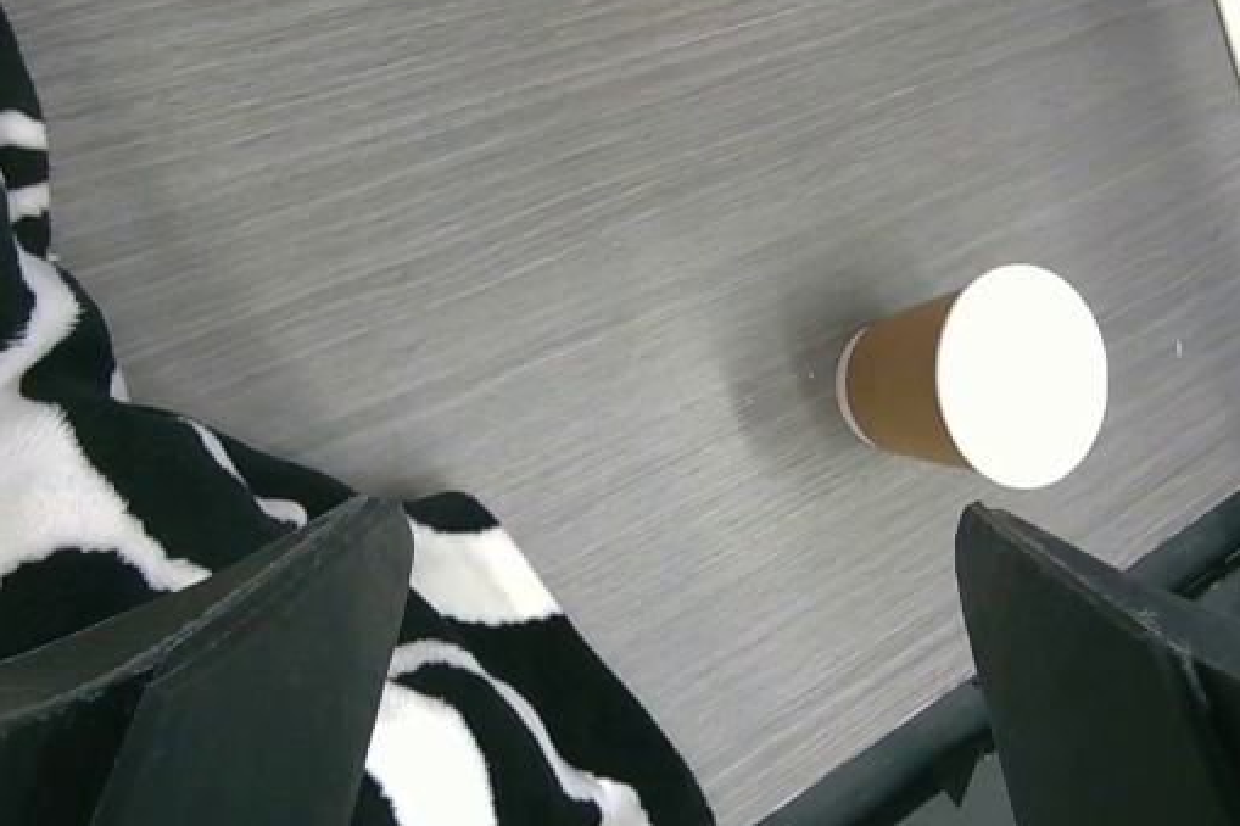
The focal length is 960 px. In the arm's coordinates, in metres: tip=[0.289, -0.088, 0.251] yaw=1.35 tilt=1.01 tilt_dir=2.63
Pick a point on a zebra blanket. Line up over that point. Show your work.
Zebra blanket: at (64, 471)
Spot straight below the gripper: (439, 493)
Gap right in the image ≈ -0.097 m
Gap up in the image ≈ 0.008 m
Image right, in the arm's axes = (cos(yaw), sin(yaw)) = (cos(1.35), sin(1.35)) = (0.219, 0.976)
Image up, in the arm's axes = (-sin(yaw), cos(yaw)) = (-0.976, 0.219)
Move = gap right × image right + gap up × image up = -0.097 × (0.219, 0.976) + 0.008 × (-0.976, 0.219) = (-0.029, -0.093) m
Goal = tip + move = (0.289, -0.088) + (-0.029, -0.093) = (0.260, -0.181) m
Length of the move = √((-0.029)² + (-0.093)²) = 0.097 m
Already lined up (within 0.02 m)? 0.097 ≥ 0.02, so no
